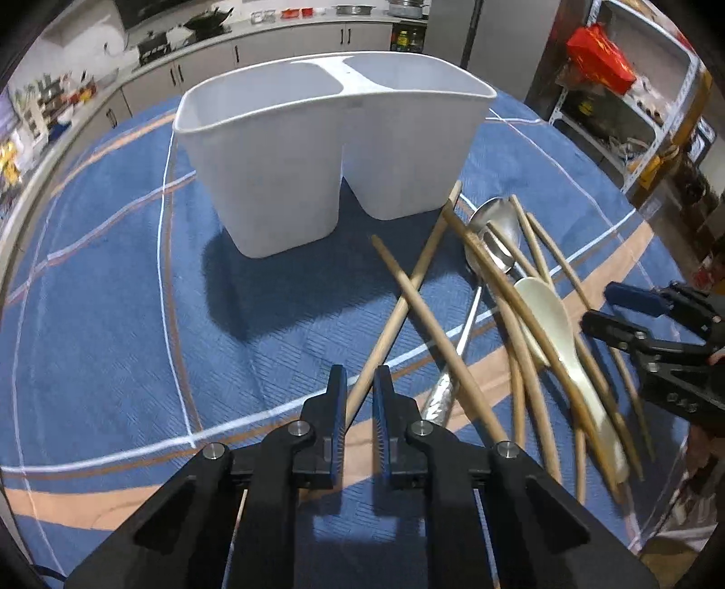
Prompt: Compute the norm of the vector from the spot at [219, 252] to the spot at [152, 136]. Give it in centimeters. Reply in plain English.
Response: The actual distance between the spot at [219, 252] and the spot at [152, 136] is close to 25.4 cm.

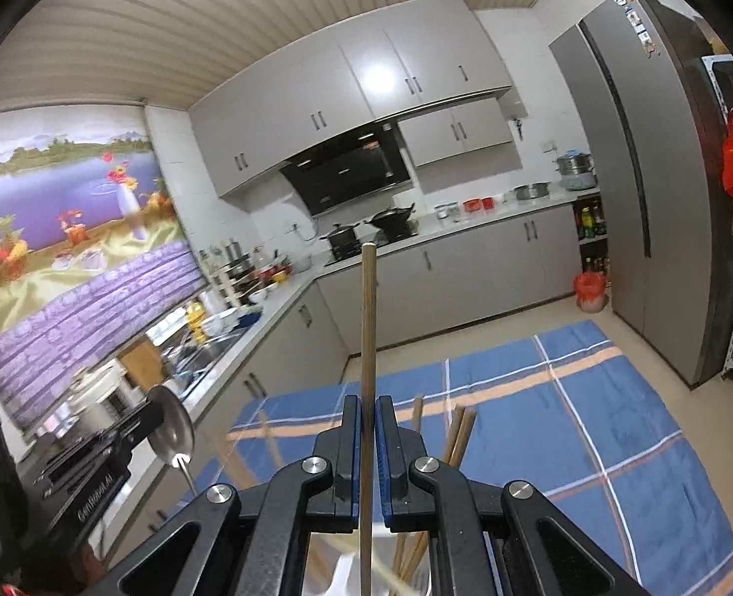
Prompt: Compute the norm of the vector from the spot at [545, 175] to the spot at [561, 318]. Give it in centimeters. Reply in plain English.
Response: The actual distance between the spot at [545, 175] and the spot at [561, 318] is close to 127.6 cm.

